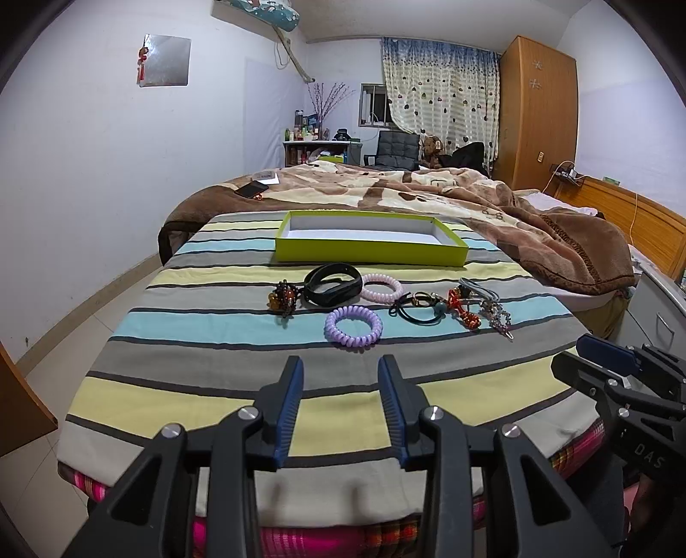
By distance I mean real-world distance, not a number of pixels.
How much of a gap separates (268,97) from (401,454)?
9.074 feet

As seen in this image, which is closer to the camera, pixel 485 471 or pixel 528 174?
pixel 485 471

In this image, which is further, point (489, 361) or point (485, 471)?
point (489, 361)

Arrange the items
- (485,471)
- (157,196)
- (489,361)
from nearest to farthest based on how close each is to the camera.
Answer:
(485,471), (489,361), (157,196)

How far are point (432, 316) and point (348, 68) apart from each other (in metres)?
3.200

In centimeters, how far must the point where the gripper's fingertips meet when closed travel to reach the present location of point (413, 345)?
11.6

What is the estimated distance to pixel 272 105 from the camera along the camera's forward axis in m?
2.032

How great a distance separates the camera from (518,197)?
132.2 cm

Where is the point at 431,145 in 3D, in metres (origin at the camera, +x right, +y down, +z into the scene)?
(0.926, -1.493, 2.222)

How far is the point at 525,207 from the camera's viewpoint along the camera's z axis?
3.756 ft

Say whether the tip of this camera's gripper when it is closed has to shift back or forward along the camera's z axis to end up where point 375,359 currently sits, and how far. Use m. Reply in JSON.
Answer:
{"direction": "forward", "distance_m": 0.079}

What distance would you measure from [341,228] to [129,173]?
55.71 inches

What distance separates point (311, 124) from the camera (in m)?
2.548

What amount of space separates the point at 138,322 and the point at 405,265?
0.345 m

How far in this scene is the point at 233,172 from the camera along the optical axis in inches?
73.89

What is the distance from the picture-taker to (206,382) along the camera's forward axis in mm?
176

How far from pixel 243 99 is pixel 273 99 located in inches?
18.89

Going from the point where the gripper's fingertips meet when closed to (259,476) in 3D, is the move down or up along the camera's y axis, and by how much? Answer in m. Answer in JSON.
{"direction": "down", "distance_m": 0.071}

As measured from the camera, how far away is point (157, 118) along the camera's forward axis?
3.373 ft

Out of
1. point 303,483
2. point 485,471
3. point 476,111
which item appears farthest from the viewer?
point 476,111

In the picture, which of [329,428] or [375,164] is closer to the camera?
[329,428]

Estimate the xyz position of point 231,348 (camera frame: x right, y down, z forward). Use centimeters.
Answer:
(-9.3, 4.6, 21.1)

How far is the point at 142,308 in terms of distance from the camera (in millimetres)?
244

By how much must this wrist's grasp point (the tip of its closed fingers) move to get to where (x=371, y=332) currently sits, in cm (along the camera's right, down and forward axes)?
(2.8, -0.2, 9.6)

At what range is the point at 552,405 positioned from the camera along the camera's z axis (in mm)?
156

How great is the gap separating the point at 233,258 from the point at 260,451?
33.7 centimetres

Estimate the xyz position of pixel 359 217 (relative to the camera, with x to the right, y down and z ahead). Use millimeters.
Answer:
(38, -143, 474)
